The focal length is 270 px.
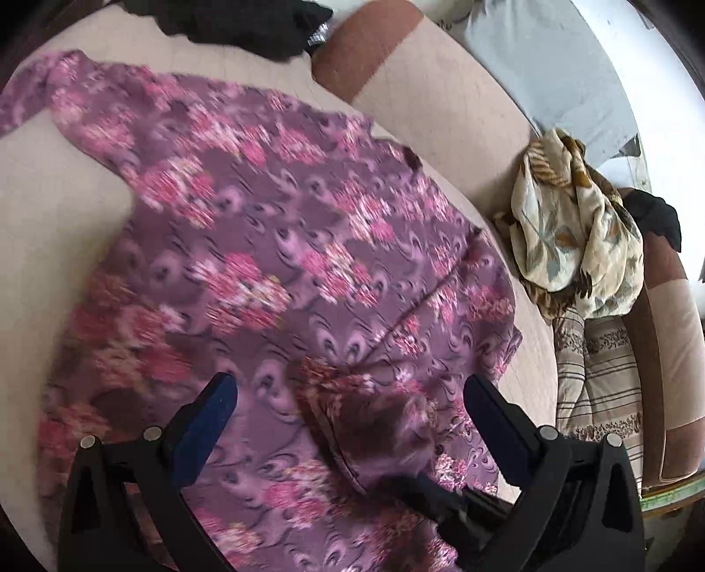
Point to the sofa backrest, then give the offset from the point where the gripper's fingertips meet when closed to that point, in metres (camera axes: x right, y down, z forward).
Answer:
[440, 97], offset (0.150, -0.357, 0.203)

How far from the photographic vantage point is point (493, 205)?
479mm

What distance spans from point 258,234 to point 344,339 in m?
0.10

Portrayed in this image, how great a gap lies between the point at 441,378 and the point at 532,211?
377 millimetres

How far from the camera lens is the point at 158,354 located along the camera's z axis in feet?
0.40

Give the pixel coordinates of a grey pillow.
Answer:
[550, 66]

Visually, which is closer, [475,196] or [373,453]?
[373,453]

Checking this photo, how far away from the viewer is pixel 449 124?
367 millimetres

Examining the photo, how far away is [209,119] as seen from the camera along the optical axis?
163 mm

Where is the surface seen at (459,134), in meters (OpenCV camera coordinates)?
(0.192, -0.277, 0.378)

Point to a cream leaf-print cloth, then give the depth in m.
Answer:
[573,229], 0.381 m

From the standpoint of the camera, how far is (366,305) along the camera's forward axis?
0.22 meters

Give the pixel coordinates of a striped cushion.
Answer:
(594,378)

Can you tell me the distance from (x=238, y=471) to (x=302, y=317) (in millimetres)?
111

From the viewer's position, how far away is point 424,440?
165mm

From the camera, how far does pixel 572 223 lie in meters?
0.38

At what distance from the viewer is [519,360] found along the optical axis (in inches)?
14.87

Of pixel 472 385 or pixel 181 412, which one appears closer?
pixel 181 412

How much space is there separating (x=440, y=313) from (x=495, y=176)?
351 mm

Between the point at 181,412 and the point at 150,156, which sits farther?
the point at 150,156

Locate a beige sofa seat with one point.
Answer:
(48, 193)

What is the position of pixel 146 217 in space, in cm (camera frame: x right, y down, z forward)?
(-12.1, -4.7, 12.4)

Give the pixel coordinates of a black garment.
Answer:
(247,22)
